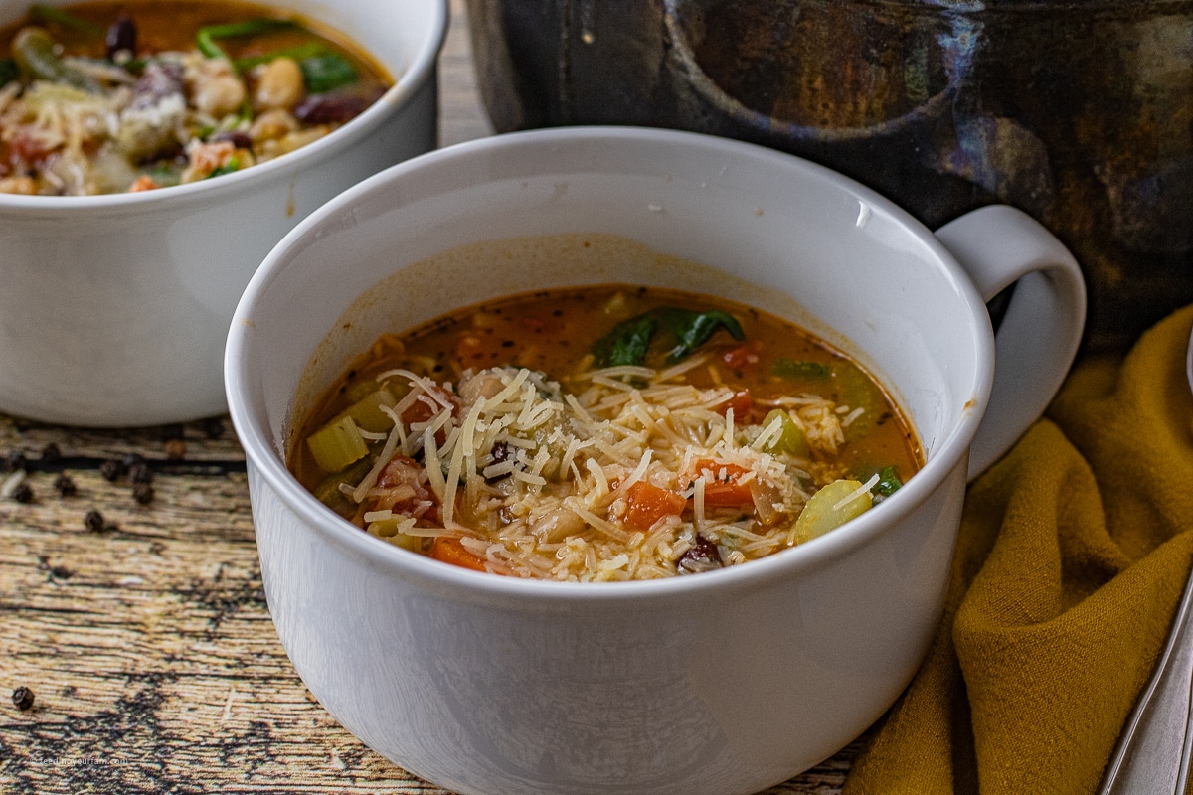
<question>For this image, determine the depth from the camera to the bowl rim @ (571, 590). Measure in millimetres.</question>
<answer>277</answer>
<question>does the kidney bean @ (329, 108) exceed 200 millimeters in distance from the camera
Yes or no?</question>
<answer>yes</answer>
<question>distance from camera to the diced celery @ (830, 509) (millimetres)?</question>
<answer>324</answer>
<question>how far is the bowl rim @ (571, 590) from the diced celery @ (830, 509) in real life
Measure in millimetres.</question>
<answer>63</answer>
